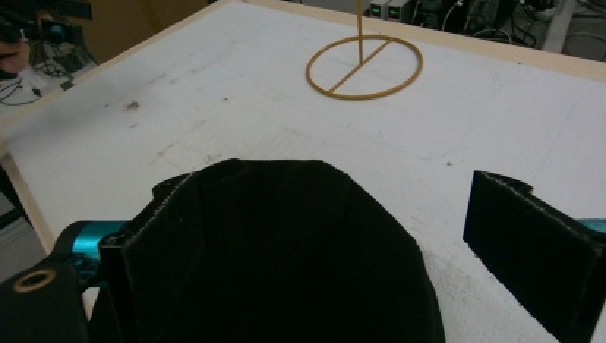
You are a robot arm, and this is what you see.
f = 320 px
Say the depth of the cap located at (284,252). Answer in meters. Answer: 0.217 meters.
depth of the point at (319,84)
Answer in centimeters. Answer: 43.1 centimeters.
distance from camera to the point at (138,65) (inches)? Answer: 22.8 inches.
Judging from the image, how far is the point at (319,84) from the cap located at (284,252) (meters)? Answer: 0.278 meters.
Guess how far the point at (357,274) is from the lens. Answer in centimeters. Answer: 20.7 centimeters.
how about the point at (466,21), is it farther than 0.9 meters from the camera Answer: Yes.
